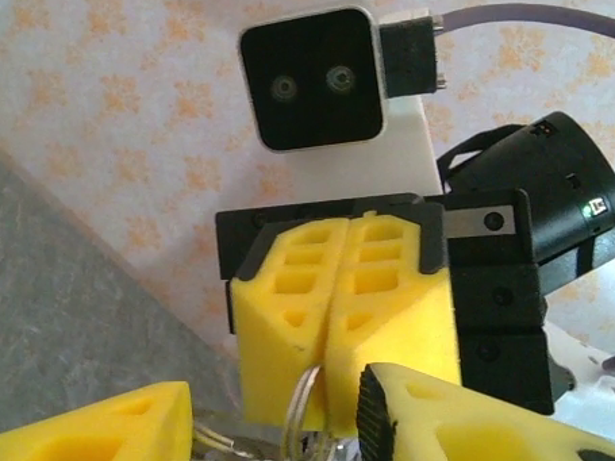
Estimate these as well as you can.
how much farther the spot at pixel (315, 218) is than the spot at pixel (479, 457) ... 9.6 centimeters
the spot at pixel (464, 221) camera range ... 17.5 centimeters
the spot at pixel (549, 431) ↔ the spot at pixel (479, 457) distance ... 1.1 centimeters
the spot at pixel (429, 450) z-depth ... 6.7 centimeters
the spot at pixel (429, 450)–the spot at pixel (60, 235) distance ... 64.5 centimeters
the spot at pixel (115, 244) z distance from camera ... 72.1 centimeters
